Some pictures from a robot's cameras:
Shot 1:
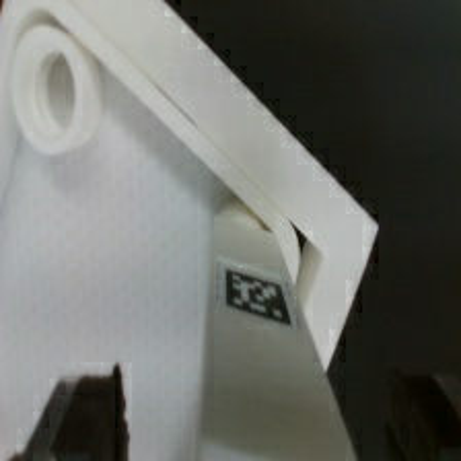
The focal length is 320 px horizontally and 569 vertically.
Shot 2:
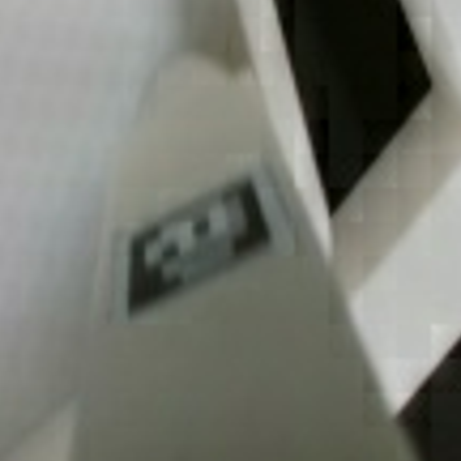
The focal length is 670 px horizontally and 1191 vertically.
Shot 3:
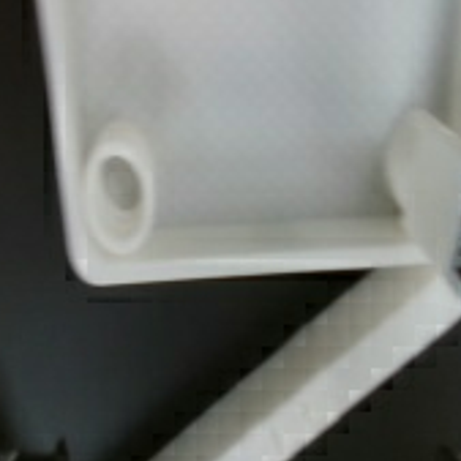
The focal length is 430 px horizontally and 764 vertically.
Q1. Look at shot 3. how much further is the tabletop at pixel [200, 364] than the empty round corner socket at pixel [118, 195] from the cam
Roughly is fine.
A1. 4 centimetres.

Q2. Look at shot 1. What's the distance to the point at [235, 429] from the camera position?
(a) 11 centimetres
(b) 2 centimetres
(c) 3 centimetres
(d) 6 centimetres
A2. d

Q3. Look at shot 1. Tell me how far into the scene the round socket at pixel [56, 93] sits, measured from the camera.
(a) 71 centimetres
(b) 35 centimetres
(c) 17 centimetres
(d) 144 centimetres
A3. c

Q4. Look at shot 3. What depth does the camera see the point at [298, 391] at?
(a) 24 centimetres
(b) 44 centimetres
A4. a

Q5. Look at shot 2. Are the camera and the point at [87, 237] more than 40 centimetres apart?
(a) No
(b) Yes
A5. a

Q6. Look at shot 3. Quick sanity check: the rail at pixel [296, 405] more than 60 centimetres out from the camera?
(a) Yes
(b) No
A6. b

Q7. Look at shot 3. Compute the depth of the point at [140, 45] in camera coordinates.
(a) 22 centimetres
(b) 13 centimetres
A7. a

